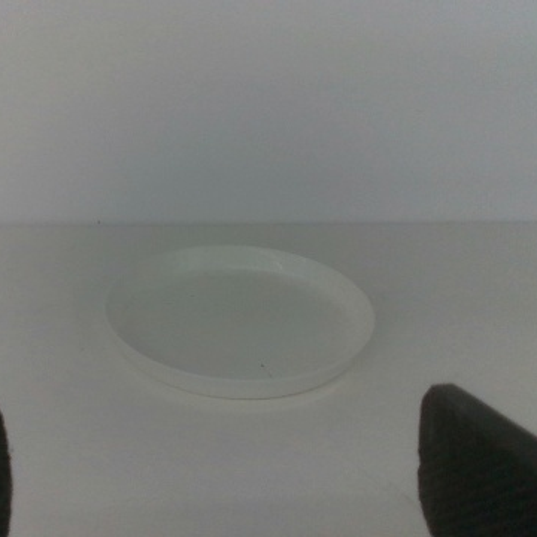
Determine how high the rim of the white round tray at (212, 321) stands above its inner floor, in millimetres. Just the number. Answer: 16
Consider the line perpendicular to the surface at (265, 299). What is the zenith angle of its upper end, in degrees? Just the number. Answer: 1
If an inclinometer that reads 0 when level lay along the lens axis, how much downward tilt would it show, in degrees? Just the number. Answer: 25
